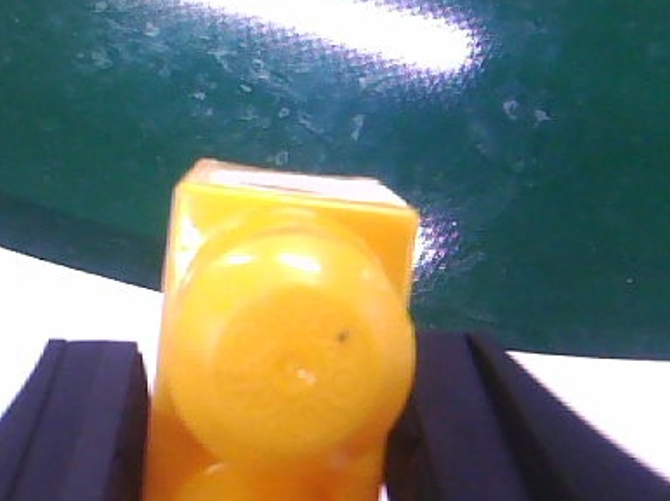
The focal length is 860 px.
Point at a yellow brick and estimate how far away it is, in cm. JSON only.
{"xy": [287, 337], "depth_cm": 9.1}
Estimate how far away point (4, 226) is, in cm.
32.2
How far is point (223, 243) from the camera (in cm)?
10.2
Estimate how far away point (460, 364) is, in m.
0.11
